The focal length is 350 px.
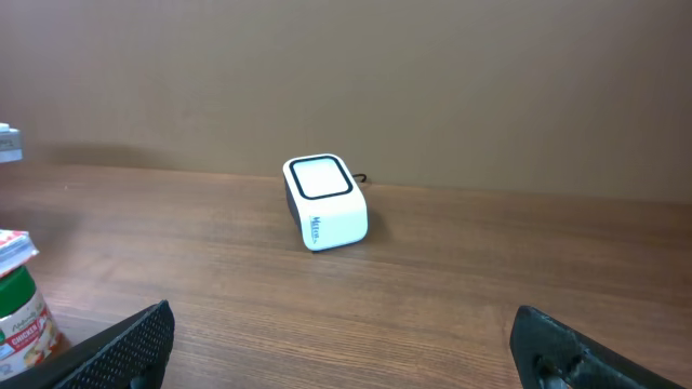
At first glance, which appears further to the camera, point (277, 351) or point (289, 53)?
point (289, 53)

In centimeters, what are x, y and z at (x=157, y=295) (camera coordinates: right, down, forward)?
(-20.2, 11.1, 38.1)

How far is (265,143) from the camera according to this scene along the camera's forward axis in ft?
2.132

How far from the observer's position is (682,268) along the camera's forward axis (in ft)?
1.321

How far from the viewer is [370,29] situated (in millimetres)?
525

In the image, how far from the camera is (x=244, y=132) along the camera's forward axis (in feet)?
2.130

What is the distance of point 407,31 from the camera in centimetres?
51.6

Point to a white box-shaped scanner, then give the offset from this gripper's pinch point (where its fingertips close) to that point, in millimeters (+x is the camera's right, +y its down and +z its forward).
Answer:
(322, 202), offset (-24, -24, 346)

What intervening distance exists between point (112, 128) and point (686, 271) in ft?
3.092

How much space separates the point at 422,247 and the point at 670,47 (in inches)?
16.59

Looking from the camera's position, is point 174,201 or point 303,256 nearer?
point 303,256

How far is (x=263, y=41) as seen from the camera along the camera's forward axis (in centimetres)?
56.7

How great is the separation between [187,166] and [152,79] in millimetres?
175

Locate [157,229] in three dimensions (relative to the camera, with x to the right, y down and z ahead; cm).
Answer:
(-27.0, 5.2, 50.9)

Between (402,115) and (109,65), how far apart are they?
0.547 metres

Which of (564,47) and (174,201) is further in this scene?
(174,201)

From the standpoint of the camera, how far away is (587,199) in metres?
0.562

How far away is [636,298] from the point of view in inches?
14.22
